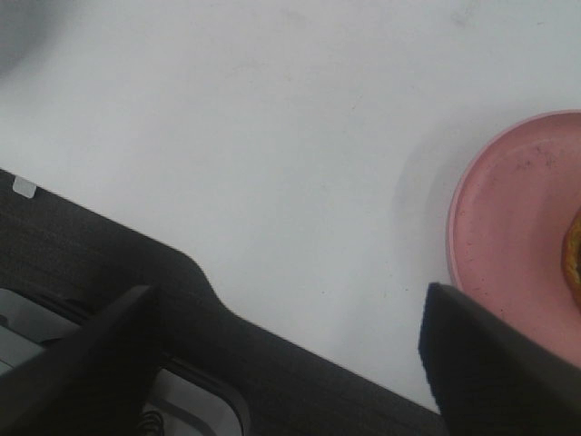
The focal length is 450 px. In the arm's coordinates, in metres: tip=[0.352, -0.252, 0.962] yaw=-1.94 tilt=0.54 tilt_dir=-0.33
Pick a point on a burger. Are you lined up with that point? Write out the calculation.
Burger: pixel (574, 258)
Going straight down, the gripper lands at: (289, 294)
Offset right in the image: about 0.190 m
Offset up in the image: about 0.025 m
Image right, in the arm's axes = (cos(yaw), sin(yaw)) = (cos(-1.94), sin(-1.94)) = (-0.361, -0.933)
Image up, in the arm's axes = (-sin(yaw), cos(yaw)) = (0.933, -0.361)
Move = offset right * image right + offset up * image up = 0.190 * (-0.361, -0.933) + 0.025 * (0.933, -0.361) = (-0.045, -0.186) m
Target = tip + move = (0.352, -0.252) + (-0.045, -0.186) = (0.307, -0.438) m
Distance to move = sqrt((-0.045)^2 + (-0.186)^2) = 0.191 m
Lined up (within 0.02 m)? 0.191 >= 0.02, so no
